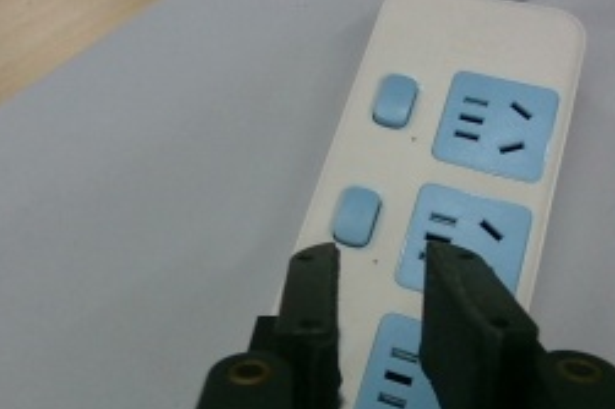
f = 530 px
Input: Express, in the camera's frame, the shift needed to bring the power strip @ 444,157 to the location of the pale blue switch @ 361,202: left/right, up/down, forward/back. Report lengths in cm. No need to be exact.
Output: 3cm to the left, 1cm down, 0cm back
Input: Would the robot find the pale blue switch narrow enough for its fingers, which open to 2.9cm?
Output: yes
